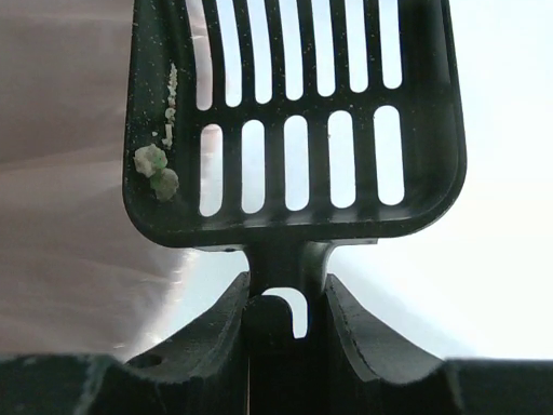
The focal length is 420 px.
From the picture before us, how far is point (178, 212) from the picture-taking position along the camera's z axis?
0.452 feet

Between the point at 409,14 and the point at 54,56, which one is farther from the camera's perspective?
the point at 54,56

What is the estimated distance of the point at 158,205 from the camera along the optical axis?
13.5 cm

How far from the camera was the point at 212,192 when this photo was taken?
143 millimetres

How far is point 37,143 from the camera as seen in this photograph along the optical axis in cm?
17.9

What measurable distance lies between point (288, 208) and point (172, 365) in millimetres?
73

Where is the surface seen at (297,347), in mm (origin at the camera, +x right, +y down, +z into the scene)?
(6, 37, 111)

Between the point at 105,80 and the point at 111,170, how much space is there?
0.124 ft

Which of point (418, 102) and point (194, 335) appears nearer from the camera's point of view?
point (194, 335)

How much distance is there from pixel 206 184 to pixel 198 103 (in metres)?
0.03

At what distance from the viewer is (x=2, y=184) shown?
0.17m

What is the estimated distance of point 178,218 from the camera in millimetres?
135

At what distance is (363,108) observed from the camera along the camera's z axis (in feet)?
0.46

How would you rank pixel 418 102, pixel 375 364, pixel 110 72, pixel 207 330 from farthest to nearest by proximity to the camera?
pixel 110 72
pixel 418 102
pixel 207 330
pixel 375 364

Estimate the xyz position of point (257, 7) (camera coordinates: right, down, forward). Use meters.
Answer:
(-0.006, -0.065, 0.139)

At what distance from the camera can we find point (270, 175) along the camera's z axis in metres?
0.14

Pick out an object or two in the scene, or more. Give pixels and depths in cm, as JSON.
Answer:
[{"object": "scoop", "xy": [292, 96], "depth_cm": 14.3}]

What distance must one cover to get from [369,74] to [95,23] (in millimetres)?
124
